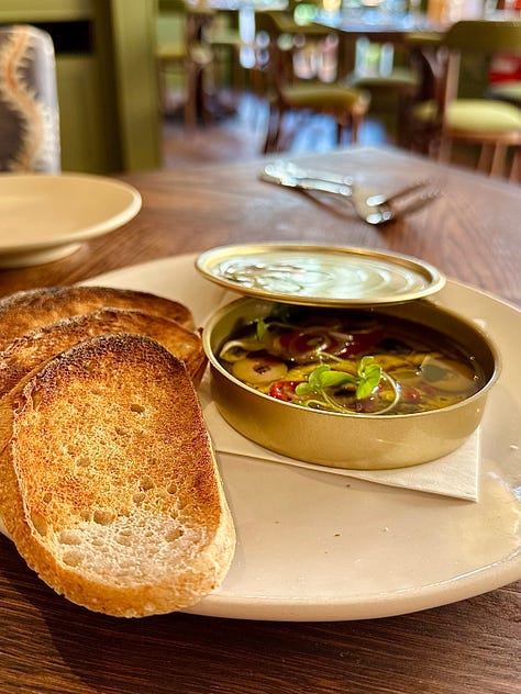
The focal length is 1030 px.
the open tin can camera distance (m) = 0.37
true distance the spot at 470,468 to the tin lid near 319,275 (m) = 0.12
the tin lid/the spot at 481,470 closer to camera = spot at 481,470
